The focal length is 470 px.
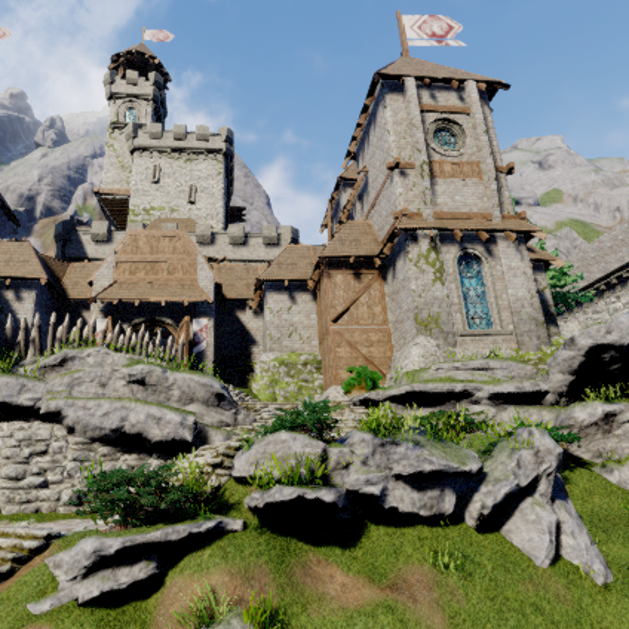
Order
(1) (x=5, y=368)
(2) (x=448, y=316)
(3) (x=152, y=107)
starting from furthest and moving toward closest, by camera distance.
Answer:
(3) (x=152, y=107), (2) (x=448, y=316), (1) (x=5, y=368)

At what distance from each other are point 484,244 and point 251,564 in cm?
1828

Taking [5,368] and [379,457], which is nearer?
[379,457]

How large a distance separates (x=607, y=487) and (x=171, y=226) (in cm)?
3755

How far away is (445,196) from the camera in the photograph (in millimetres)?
23142

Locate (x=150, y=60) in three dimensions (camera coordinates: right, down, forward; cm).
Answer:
(-2092, -3248, 5909)

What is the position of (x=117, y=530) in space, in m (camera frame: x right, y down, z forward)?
(-3.94, 4.31, 9.38)

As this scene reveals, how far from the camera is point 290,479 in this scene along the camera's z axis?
370 inches

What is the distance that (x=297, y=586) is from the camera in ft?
29.0

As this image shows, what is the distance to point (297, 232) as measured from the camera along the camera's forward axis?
4465cm

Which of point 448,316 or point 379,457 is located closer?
point 379,457

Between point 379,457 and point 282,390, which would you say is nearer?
point 379,457

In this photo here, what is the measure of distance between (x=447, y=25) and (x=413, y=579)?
3315cm

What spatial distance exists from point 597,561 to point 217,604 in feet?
25.2

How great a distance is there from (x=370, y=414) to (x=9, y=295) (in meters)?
21.3

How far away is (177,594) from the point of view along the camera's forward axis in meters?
8.35

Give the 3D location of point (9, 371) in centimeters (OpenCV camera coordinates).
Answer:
(-1078, 200, 1631)

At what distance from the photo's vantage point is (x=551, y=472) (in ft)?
35.9

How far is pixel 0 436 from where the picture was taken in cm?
1410

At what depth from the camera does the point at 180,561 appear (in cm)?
884

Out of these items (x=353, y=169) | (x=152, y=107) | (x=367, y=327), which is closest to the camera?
(x=367, y=327)

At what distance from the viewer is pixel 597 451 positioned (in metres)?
15.3

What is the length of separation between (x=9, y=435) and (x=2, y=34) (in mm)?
39821
